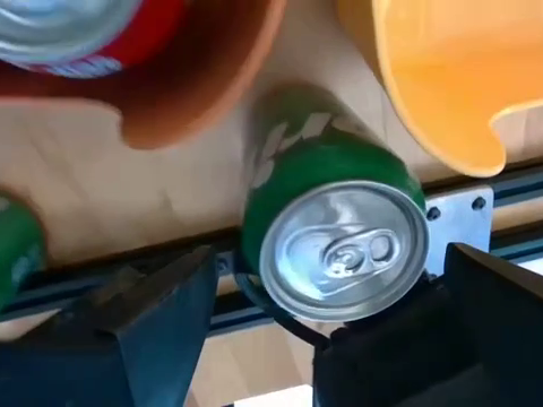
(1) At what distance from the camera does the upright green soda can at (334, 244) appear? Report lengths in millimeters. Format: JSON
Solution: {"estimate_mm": 116}
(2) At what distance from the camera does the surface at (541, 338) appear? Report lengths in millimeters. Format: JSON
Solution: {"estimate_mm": 66}
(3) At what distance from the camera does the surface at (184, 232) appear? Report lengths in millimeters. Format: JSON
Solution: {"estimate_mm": 251}
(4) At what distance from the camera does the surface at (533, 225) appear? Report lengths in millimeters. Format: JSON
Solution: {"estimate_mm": 249}
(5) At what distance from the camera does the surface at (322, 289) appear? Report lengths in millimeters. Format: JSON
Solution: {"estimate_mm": 123}
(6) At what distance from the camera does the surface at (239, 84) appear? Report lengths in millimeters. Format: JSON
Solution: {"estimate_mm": 95}
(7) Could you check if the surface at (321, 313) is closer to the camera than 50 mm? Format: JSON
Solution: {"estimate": false}
